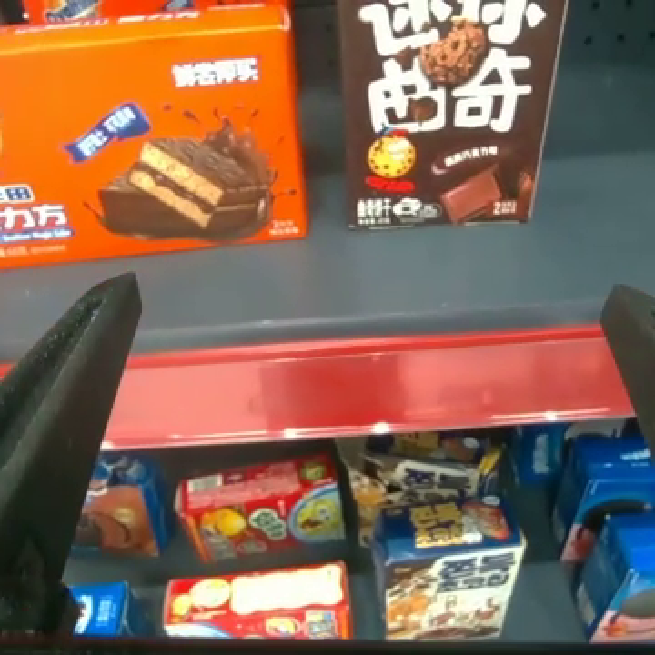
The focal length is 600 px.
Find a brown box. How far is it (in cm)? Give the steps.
Position in the image: (452, 60)
Endpoints: (346, 114), (546, 114)
Apparent size = 546 - 346 = 200 px
True size ≈ 8.3 cm
Depth = focal length · true size / apparent size = 600 · 8.3 / 200 = 24.9 cm
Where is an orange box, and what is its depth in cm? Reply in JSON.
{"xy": [91, 137], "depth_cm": 24.1}
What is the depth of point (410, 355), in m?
0.230
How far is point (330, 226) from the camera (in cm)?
28.3
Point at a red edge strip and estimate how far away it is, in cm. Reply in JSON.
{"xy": [333, 388], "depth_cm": 23.5}
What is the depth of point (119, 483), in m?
0.542
